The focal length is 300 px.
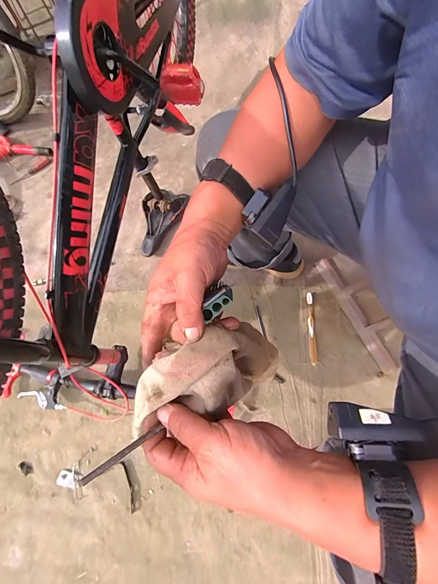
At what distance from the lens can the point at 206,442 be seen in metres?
0.24

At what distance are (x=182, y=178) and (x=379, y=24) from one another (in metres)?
0.78

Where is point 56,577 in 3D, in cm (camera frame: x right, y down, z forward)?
(-32.3, 56.9, 64.5)

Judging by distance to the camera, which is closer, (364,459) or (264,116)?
(364,459)

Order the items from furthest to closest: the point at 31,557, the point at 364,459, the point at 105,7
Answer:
1. the point at 31,557
2. the point at 105,7
3. the point at 364,459

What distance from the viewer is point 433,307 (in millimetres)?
242

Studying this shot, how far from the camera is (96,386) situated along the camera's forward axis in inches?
27.08

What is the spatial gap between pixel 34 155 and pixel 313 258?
100.0 cm

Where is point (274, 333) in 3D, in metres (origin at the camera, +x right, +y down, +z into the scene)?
(0.147, 0.105, 0.768)

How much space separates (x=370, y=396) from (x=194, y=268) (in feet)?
2.15

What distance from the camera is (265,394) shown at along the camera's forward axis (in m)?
0.73

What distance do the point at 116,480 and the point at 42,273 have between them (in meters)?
0.58

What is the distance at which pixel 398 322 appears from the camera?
0.31m

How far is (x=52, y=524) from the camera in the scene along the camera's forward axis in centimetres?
68.5

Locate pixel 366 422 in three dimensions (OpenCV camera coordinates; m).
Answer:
(0.126, 0.110, 0.253)

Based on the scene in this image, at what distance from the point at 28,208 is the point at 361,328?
1.04 m

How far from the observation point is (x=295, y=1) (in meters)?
1.03

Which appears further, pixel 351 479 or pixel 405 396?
pixel 405 396

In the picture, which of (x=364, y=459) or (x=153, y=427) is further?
(x=153, y=427)

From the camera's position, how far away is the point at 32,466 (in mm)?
717

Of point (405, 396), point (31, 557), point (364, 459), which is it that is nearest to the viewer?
point (364, 459)

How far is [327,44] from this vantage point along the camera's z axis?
23.3 cm

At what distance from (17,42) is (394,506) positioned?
2.336ft
